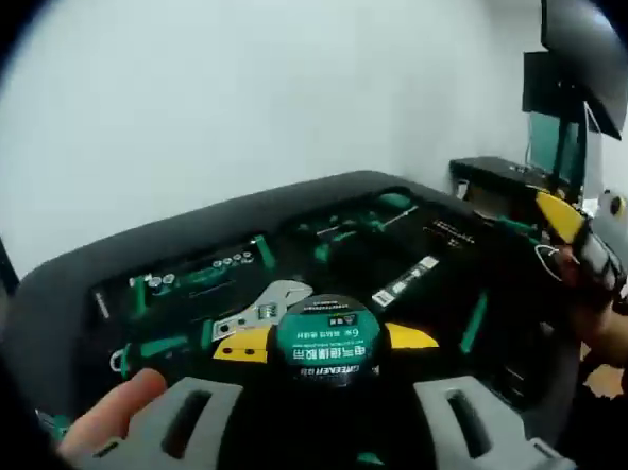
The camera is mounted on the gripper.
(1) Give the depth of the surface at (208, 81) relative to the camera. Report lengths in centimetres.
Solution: Approx. 35.5 centimetres.
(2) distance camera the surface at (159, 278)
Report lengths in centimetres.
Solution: Approx. 20.7 centimetres.
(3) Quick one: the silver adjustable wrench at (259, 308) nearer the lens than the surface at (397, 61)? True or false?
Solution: True.
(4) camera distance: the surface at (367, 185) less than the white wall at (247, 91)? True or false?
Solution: False.
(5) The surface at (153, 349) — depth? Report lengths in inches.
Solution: Approx. 5.2 inches.
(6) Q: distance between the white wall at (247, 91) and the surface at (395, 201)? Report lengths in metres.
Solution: Approx. 0.398 metres.
